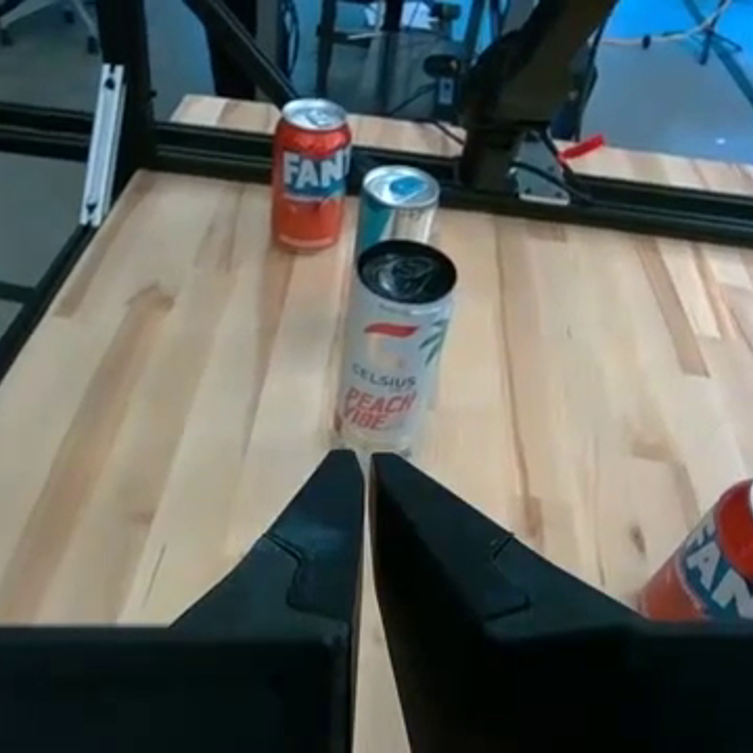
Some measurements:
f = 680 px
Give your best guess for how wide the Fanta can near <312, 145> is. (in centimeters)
6.4 centimeters
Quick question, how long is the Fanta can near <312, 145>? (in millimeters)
129 millimeters
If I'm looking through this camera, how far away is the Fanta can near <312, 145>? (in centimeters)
55.2 centimeters
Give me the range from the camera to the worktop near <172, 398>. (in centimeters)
49.2 centimeters
